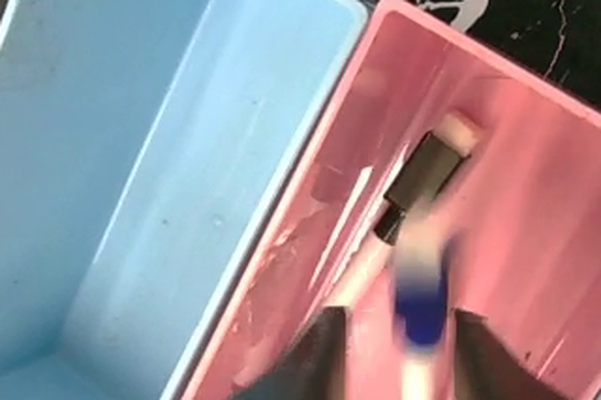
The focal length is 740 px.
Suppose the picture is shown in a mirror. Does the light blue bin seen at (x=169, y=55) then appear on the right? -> Yes
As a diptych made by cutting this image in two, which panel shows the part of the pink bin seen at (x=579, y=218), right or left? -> Right
